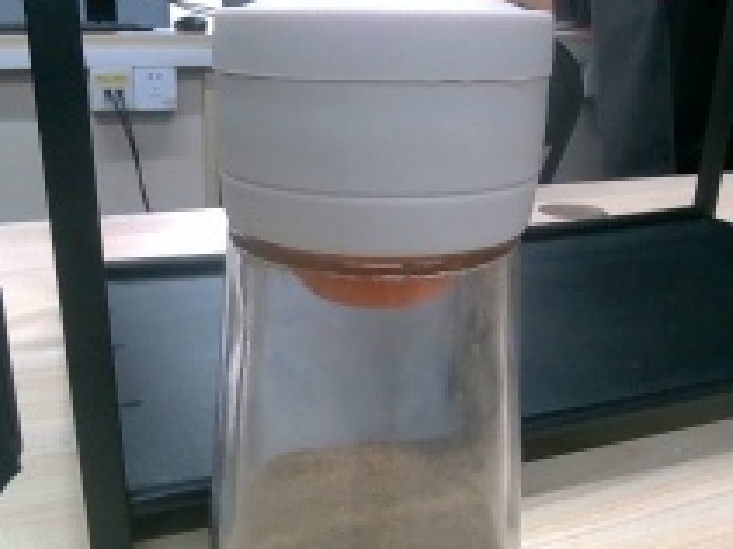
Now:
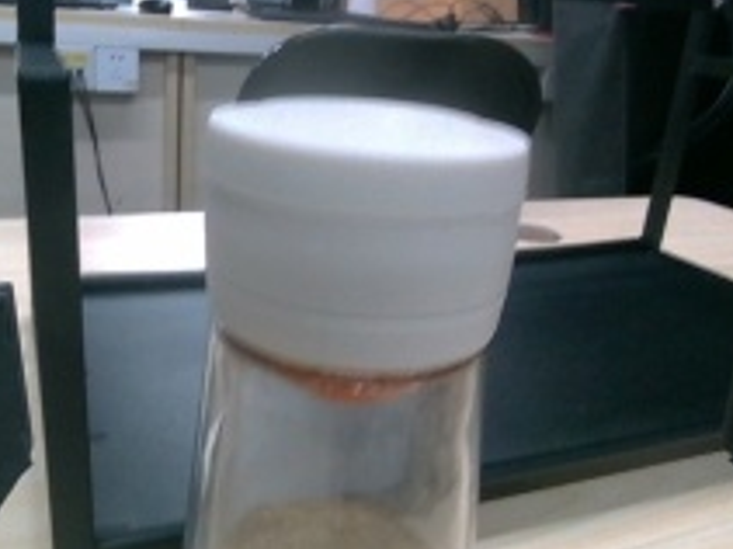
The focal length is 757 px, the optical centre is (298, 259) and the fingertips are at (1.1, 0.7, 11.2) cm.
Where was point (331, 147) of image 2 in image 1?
[337, 10]
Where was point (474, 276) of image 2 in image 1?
[502, 150]
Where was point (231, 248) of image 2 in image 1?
[240, 137]
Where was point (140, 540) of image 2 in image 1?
[176, 492]
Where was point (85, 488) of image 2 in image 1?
[117, 452]
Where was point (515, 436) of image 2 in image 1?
[565, 392]
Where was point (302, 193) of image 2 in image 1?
[310, 63]
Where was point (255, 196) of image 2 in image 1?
[261, 75]
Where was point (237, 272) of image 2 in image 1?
[248, 163]
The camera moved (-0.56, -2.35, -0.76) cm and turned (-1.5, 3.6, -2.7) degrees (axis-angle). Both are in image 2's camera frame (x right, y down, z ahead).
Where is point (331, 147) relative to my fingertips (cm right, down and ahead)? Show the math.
Same point in image 1: (337, 10)
Lens distortion: small
Without the rotation = (337, 10) rotated by (1.5, -3.6, 2.7) degrees = (302, -11)
Parallax in y = -11 − 147 = -158 px
Pixels from centre = -11 − 259 = -270 px
Depth = (focal length × move down − pixels from centre × move ahead) / parallax = (757 × (-2.35) − (-270) × (-0.76)) / (-158) = (-1778.95 − 205.2) / (-158) = -1984.15 / (-158) = 12.6 cm
Right of the camera = (x − centre x) × depth / focal length = (331 − 298) × 12.6 / 757 = 0.5 cm
Down from the camera = (y − centre y) × depth / focal length = (147 − 259) × 12.6 / 757 = -1.9 cm
Offset = (right, down, depth) − fingertips = (0.5, -1.9, 12.6) − (1.1, 0.7, 11.2) = (-0.6, -2.6, 1.4) cm
Between the fingers? no
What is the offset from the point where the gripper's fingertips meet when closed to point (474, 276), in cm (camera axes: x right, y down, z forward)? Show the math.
Same point in image 1: (502, 150)
Lens distortion: small
Without the rotation = (502, 150) rotated by (1.5, -3.6, 2.7) degrees = (458, 140)
Parallax in y = 140 − 276 = -136 px
Pixels from centre = 140 − 259 = -119 px
Depth = (focal length × move down − pixels from centre × move ahead) / parallax = (757 × (-2.35) − (-119) × (-0.76)) / (-136) = (-1778.95 − 90.44) / (-136) = -1869.39 / (-136) = 13.7 cm
Right of the camera = (x − centre x) × depth / focal length = (474 − 298) × 13.7 / 757 = 3.2 cm
Down from the camera = (y − centre y) × depth / focal length = (276 − 259) × 13.7 / 757 = 0.3 cm
Offset = (right, down, depth) − fingertips = (3.2, 0.3, 13.7) − (1.1, 0.7, 11.2) = (2.1, -0.4, 2.5) cm
Between the fingers? no
